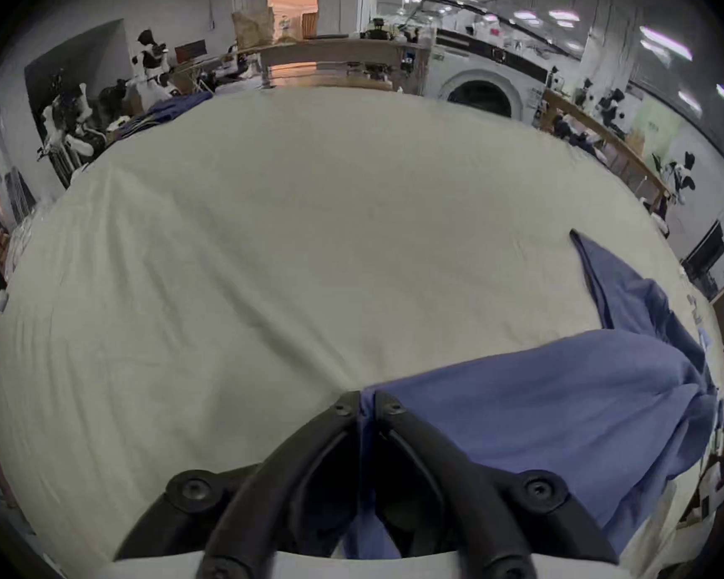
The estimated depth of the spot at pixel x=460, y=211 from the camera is 8.0 in.
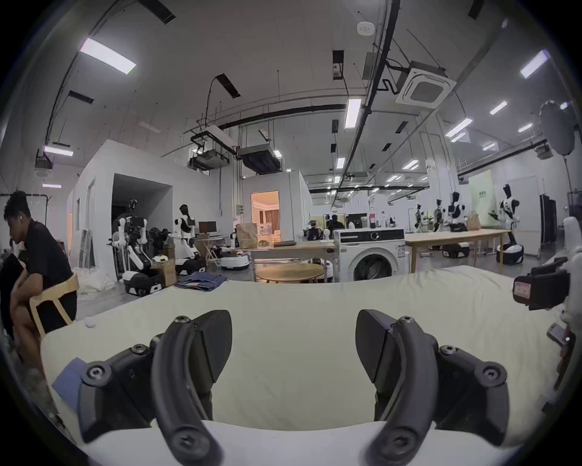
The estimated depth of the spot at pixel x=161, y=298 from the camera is 25.7 in.
